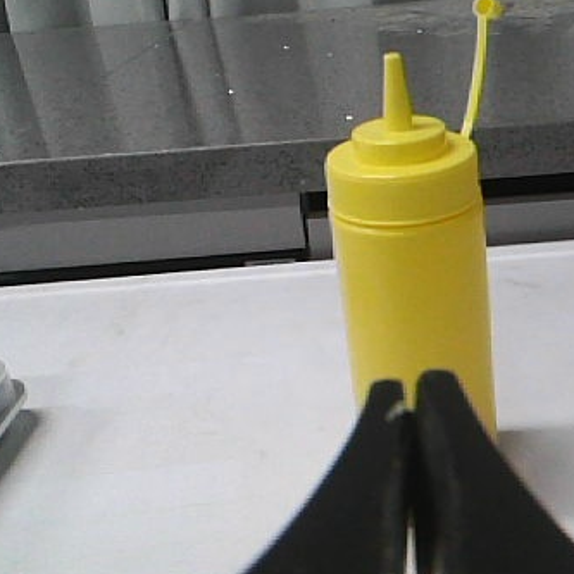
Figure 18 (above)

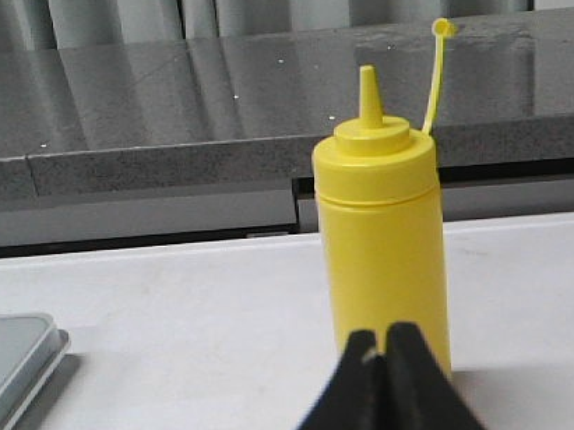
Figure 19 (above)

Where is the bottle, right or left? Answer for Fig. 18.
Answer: Right.
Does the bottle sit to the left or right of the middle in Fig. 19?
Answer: Right.
